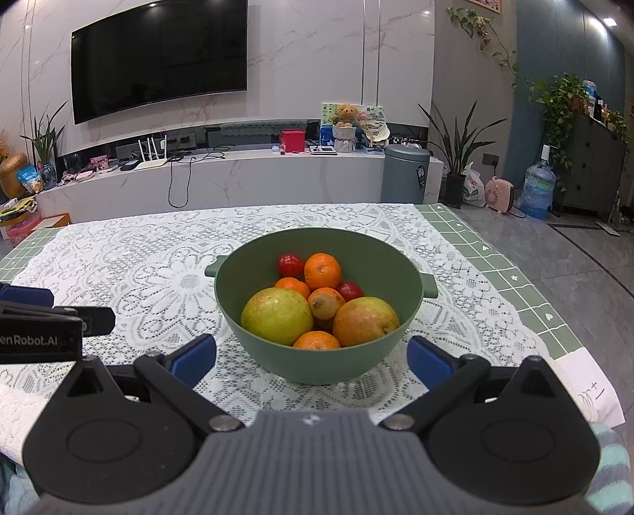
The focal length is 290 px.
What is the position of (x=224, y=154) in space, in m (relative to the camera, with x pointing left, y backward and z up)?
(0.521, -1.618, 0.664)

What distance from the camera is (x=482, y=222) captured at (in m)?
1.649

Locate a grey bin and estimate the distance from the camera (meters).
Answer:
(406, 172), 1.420 meters

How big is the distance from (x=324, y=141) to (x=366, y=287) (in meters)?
1.591

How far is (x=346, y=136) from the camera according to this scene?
1.642 metres

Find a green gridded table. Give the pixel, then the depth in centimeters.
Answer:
(511, 277), 41.0 centimeters

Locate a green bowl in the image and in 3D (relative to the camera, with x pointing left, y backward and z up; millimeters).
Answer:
[380,254], at (-77, -330, 14)

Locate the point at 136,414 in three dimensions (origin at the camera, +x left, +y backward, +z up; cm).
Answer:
(3.9, -5.2, -3.3)

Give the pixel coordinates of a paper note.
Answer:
(591, 400)

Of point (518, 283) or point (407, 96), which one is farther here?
point (407, 96)

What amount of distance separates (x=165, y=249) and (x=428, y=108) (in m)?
1.895

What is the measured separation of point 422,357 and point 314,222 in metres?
0.467

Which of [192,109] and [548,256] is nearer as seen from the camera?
[548,256]

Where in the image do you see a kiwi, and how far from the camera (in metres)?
(322,307), 0.283 metres

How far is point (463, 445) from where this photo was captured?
45 millimetres

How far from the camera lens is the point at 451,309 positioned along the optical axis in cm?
35.1

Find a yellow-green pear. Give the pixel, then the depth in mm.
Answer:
(276, 316), 264 mm

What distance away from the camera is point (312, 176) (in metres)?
1.619

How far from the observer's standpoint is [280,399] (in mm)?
247

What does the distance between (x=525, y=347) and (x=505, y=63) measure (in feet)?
7.620

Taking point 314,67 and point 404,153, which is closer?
point 404,153

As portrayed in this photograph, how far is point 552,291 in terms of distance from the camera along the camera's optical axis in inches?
41.12

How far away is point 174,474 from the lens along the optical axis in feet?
0.124
